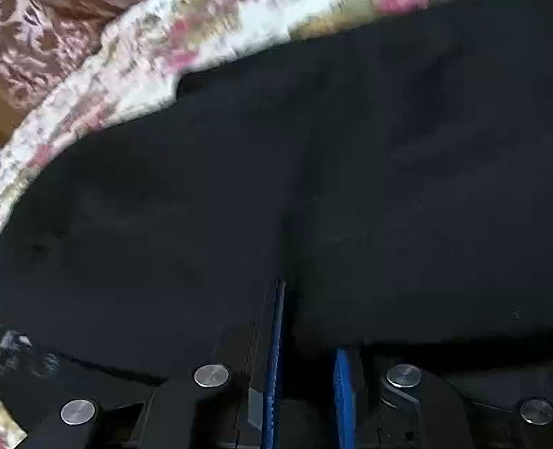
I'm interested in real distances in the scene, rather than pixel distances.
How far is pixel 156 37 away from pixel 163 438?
0.590 meters

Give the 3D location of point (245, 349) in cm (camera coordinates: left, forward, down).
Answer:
(0.7, 9.4, 2.8)

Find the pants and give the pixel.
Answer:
(517, 176)

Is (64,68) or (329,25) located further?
(64,68)

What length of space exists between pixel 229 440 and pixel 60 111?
2.323 ft

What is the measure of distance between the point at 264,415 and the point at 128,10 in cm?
76.7

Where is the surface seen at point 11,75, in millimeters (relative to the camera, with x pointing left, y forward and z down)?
(574, 761, -302)

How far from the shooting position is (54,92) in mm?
764

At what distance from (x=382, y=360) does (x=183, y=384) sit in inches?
1.63

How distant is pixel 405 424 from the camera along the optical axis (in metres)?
0.072

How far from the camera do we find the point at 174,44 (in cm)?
48.9

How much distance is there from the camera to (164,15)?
58.9 cm

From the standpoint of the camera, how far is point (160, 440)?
6.5 centimetres

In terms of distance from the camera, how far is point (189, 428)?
68 mm

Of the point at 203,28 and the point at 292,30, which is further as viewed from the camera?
the point at 203,28

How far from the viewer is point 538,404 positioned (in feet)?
0.217

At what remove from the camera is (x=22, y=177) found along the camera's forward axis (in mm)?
543
